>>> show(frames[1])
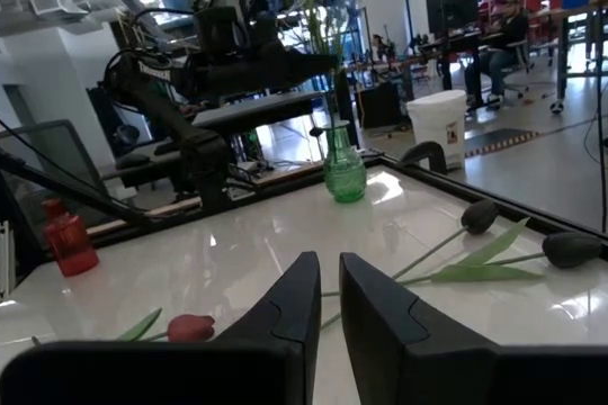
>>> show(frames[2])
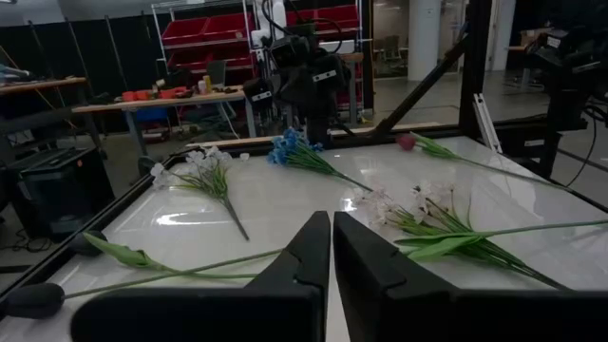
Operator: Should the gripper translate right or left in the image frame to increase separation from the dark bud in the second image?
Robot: right
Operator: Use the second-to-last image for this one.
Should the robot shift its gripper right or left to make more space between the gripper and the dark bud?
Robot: left
